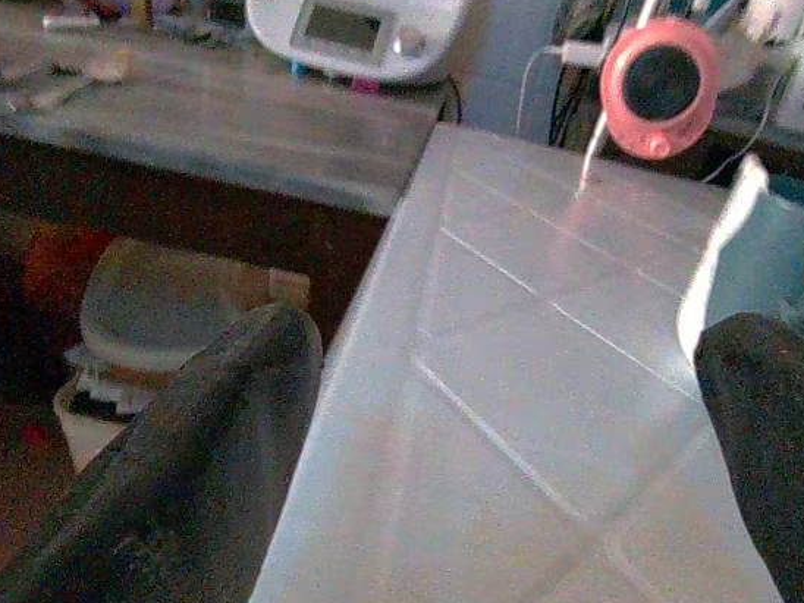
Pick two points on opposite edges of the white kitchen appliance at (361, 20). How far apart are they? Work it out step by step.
True span: about 26.9 cm
Opposite edges: (248, 20), (465, 20)
Span in the image = 465 - 248 = 217 px
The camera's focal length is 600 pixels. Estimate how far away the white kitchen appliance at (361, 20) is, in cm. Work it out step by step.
Distance from the camera = focal length * true span / span in the image = 600 * 26.9 / 217 = 74.4 cm
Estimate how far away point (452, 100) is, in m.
0.900
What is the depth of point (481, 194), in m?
0.454
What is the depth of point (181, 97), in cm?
51.4
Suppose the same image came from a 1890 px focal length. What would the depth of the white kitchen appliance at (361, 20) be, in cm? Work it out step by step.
Distance from the camera = focal length * true span / span in the image = 1890 * 26.9 / 217 = 234.3 cm
